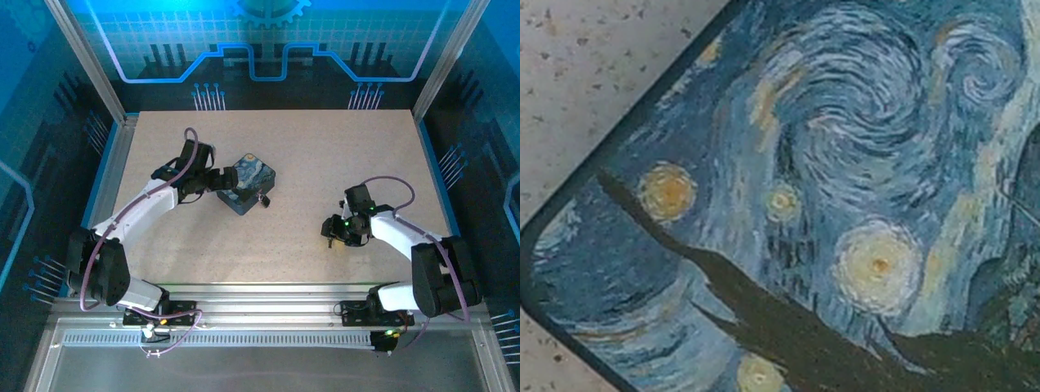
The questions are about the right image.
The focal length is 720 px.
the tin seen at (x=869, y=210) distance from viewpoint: 0.178 meters
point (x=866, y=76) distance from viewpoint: 0.182 meters
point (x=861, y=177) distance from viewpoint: 0.178 meters
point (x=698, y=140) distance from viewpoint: 0.165 meters
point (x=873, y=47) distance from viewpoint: 0.184 meters
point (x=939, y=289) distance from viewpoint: 0.181 meters
